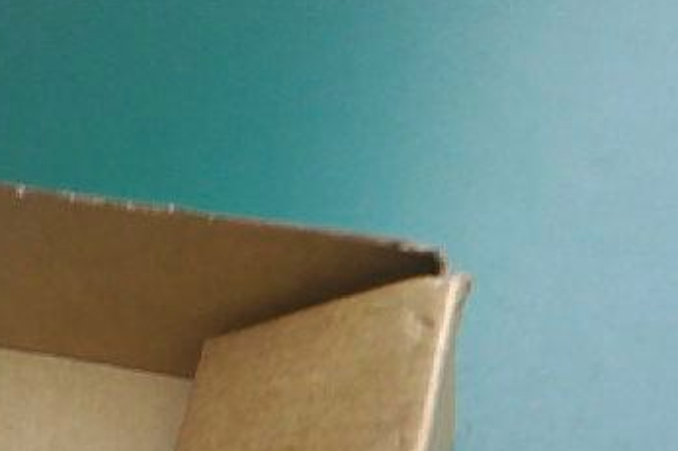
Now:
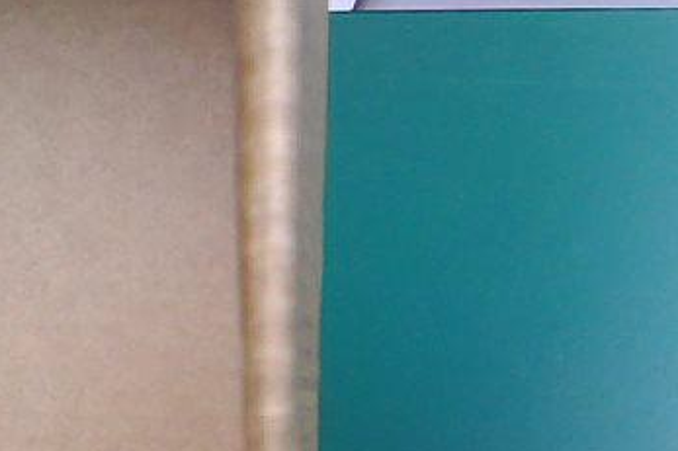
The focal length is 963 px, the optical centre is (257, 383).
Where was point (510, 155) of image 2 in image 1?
[165, 26]
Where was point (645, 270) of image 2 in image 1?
[310, 183]
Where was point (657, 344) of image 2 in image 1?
hidden
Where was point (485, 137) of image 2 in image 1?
[136, 1]
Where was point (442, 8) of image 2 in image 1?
out of view
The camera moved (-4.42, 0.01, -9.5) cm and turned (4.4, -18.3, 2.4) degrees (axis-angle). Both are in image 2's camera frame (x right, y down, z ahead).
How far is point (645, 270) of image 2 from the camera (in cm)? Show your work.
Same point in image 1: (310, 183)
Lens distortion: small
With the camera's turn undone = (310, 183) rotated by (-4.4, 18.3, -2.4) degrees = (625, 239)
Disparity in y = 239 - 270 = -31 px
Pixels from centre = 239 - 383 = -144 px
Depth = (focal length * move down - pixels from centre * move ahead) / disparity = (963 * 0.01 - (-144) * (-9.5)) / (-31) = (9.63 - 1368) / (-31) = -1358.37 / (-31) = 43.8 cm
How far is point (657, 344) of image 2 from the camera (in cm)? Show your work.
Same point in image 1: hidden, so can't triangulate
Estimated depth ≈ 41.9 cm
